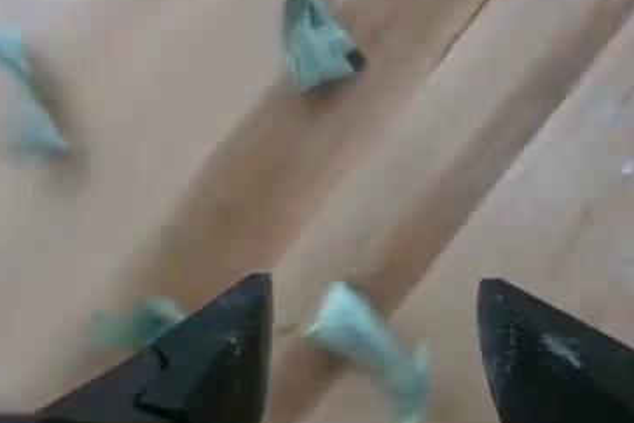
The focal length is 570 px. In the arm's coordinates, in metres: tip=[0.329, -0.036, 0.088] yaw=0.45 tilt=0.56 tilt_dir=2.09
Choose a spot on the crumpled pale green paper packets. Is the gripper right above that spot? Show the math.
Crumpled pale green paper packets: at (372, 352)
Spot straight below the gripper: (375, 320)
Error right in the picture ≈ -0.001 m
Error up in the picture ≈ -0.012 m
Picture right, in the arm's axes = (cos(yaw), sin(yaw)) = (cos(0.45), sin(0.45)) = (0.900, 0.435)
Picture up, in the arm's axes = (-sin(yaw), cos(yaw)) = (-0.435, 0.900)
Move = error right · picture right + error up · picture up = -0.001 · (0.900, 0.435) + (-0.012) · (-0.435, 0.900) = (0.004, -0.011) m
Goal = tip + move = (0.329, -0.036) + (0.004, -0.011) = (0.333, -0.047) m
Distance to move = √(0.004² + (-0.011)²) = 0.012 m
Lined up (within 0.02 m)? 0.012 < 0.02, so yes
